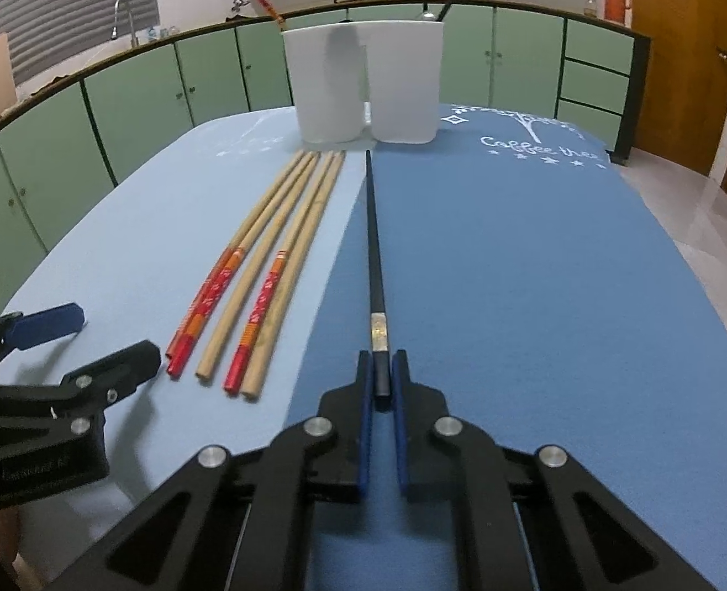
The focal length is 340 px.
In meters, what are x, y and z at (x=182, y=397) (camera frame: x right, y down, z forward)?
(-0.081, 0.046, 0.131)

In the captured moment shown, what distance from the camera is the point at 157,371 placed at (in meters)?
0.141

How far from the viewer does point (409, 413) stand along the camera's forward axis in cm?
8.7

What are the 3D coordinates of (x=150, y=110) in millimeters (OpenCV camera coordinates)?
(-973, -807, 1130)

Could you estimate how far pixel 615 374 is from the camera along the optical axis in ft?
0.387

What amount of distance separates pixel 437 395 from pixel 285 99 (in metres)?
2.352

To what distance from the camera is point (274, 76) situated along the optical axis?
1.776 meters

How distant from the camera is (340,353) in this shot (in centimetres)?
14.4

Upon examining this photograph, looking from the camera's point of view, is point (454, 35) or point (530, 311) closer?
point (530, 311)

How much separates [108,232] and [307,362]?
0.256 meters

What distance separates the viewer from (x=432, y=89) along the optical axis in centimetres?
26.4

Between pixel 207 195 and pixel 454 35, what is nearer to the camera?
pixel 207 195

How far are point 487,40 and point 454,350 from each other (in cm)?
183.5

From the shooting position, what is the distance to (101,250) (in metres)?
0.226

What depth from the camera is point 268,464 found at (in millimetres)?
67

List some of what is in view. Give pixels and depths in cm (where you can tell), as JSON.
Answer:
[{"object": "black chopstick", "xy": [373, 226], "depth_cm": 19.9}, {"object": "dark blue mat", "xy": [544, 278], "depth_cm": 16.3}, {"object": "tiled floor", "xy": [711, 226]}]

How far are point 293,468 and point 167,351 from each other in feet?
0.370

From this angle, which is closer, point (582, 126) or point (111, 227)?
point (111, 227)
